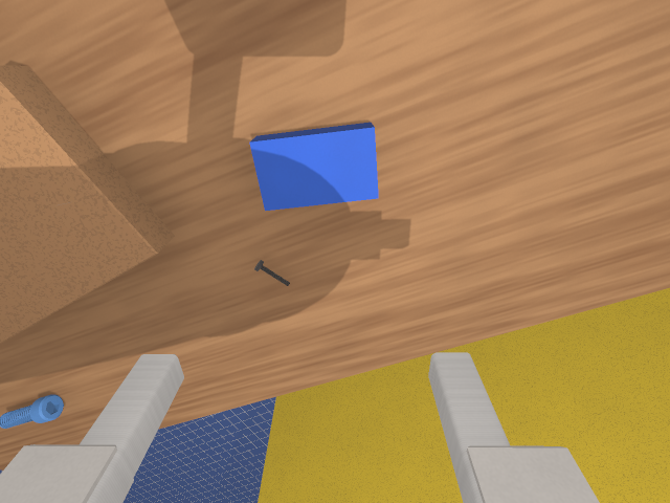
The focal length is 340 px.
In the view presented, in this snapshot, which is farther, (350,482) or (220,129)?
(350,482)

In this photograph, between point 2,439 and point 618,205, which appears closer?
point 618,205

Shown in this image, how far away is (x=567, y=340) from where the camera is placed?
529 millimetres

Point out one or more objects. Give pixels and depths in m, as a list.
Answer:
- box (60, 209): 0.168 m
- block (316, 166): 0.165 m
- bolt (270, 272): 0.208 m

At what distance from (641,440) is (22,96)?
2.016 ft

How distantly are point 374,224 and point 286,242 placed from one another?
0.174 feet

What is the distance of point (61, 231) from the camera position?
17.4cm

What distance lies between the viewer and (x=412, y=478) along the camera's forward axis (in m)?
0.47

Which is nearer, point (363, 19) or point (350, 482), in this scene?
point (363, 19)

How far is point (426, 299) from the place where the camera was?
8.79 inches

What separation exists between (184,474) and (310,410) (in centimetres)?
158.7

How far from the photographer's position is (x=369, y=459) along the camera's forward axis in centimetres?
52.6

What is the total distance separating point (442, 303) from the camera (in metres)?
0.23

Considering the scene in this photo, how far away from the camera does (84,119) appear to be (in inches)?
6.73

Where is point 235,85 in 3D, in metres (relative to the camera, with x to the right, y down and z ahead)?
(-0.048, -0.080, 0.164)

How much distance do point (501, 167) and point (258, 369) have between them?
21.0cm

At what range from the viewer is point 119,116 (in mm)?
170

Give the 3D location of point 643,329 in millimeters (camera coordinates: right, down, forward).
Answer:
(442, 112, 488)
